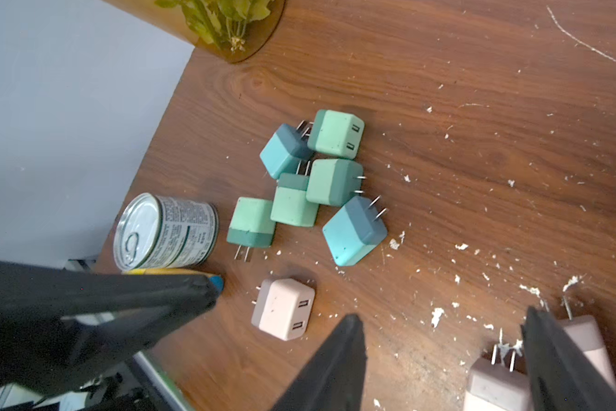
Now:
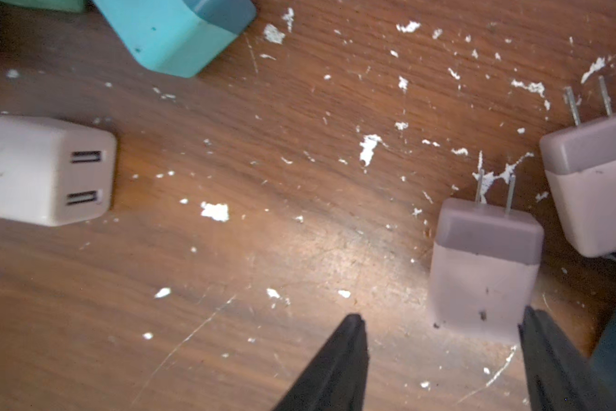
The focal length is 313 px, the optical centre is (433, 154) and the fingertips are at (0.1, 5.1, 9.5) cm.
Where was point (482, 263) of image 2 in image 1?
[492, 410]
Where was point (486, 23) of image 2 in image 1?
[504, 248]
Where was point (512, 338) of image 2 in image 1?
out of view
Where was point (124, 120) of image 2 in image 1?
[319, 282]
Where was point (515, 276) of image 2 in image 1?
out of view
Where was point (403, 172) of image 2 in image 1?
[454, 334]
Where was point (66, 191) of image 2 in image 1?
[293, 322]
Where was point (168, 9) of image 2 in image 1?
[351, 239]
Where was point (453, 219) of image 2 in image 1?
[476, 377]
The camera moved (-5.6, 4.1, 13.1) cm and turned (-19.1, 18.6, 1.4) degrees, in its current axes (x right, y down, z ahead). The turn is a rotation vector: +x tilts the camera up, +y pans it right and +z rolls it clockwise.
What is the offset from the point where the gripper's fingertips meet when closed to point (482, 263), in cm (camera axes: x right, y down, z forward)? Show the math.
Match in image 1: (492, 410)
Lens distortion: small
Without the rotation = (492, 410) rotated by (19.1, -18.6, -1.4) degrees = (391, 267)
Shift in x = 391 - 482 = -91 px
Pixels from centre = 391 - 433 = -42 px
Depth = (focal length × move right - pixels from centre × move ahead) / shift = (313 × (-5.6) - (-42) × 13.1) / (-91) = (-1752.8 - (-550.2)) / (-91) = -1202.6 / (-91) = 13.2 cm
Right of the camera ≈ 2.0 cm
Down from the camera ≈ 4.3 cm
Offset = (right, down, depth) - fingertips = (2.0, 4.3, 13.2) - (0.1, 5.1, 9.5) = (1.9, -0.8, 3.7) cm
Would closing now pinch that exact spot? no
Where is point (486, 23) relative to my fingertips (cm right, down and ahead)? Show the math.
Match in image 1: (504, 248)
Lens distortion: small, but non-square pixels can throw off triangulation
Estimated depth ≈ 15.4 cm
Right of the camera ≈ 2.6 cm
Down from the camera ≈ -6.0 cm
Offset = (right, down, depth) - fingertips = (2.6, -6.0, 15.4) - (0.1, 5.1, 9.5) = (2.5, -11.1, 5.9) cm
Would closing now pinch that exact spot? no
